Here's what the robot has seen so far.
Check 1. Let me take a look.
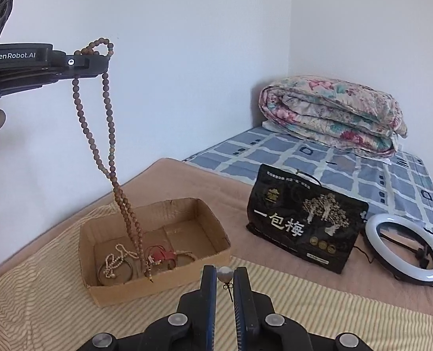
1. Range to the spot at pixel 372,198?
69.9 cm
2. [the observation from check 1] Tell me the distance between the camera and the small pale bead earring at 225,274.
11.9 cm
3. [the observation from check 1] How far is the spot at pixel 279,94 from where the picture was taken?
113.5 cm
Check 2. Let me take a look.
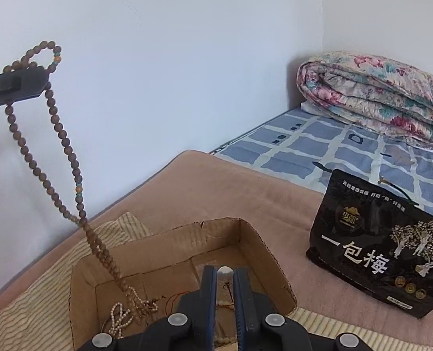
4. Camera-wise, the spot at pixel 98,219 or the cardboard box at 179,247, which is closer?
The cardboard box at 179,247
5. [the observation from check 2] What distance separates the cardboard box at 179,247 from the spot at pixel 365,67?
94.0 cm
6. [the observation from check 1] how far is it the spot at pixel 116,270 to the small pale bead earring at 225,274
36.2 cm
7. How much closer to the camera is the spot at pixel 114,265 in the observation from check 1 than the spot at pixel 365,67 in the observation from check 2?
35.0 cm
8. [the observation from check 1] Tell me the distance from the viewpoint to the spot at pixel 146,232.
49.9 cm
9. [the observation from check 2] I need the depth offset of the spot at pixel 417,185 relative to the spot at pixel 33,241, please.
17.1 cm
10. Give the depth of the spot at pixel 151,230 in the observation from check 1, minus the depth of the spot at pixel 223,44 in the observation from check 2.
-12.6 cm
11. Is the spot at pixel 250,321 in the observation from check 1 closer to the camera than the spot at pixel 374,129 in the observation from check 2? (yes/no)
Yes
